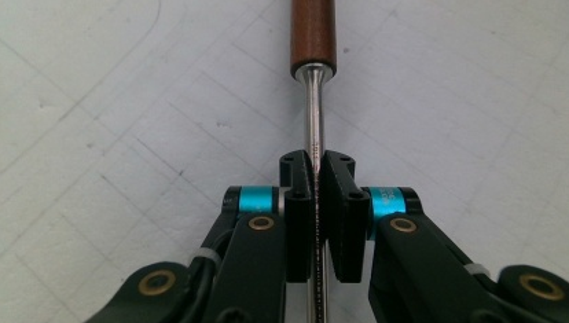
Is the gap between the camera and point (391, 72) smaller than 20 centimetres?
Yes.
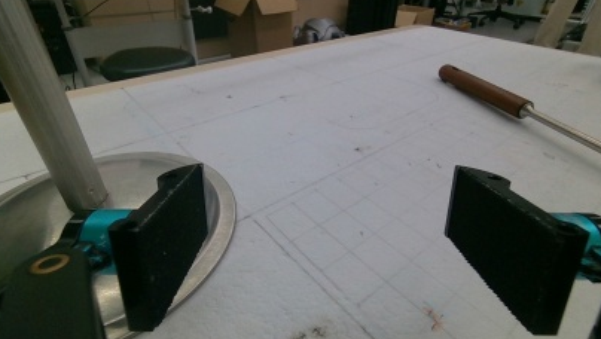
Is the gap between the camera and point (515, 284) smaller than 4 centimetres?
No.
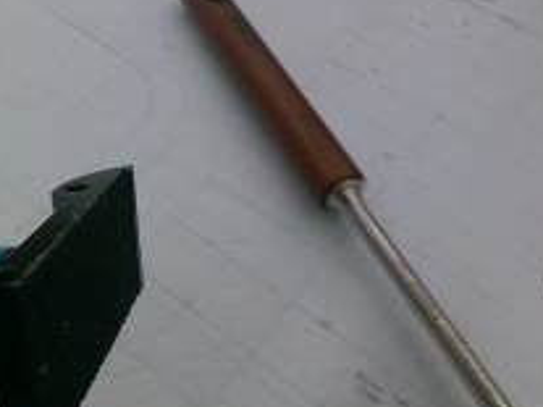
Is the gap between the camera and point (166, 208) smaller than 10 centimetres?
No.
